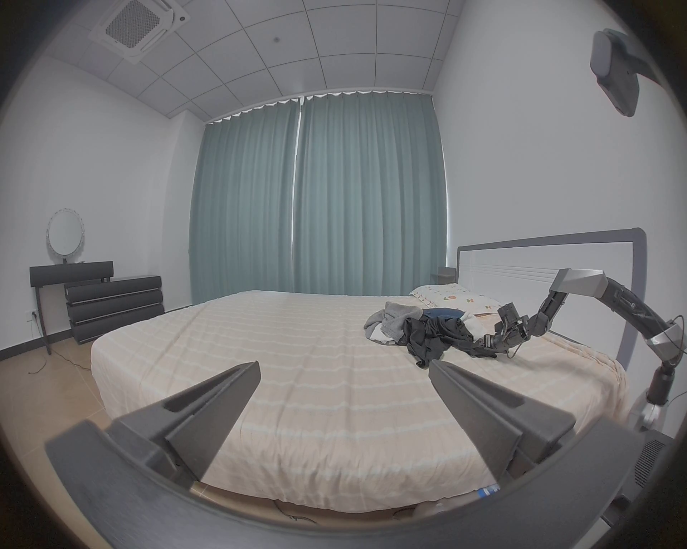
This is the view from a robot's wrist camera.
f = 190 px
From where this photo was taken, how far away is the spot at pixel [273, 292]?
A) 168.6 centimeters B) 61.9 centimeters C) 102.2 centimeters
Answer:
A
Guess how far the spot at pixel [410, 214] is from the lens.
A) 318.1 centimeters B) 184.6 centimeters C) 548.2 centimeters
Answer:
B
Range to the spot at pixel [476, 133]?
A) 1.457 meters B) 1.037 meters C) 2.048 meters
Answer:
B
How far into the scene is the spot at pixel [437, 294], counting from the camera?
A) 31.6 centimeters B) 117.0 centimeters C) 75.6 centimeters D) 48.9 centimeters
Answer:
B
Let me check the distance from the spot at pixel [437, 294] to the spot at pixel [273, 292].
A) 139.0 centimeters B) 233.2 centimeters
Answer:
A
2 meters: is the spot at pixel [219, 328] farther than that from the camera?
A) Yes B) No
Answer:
B
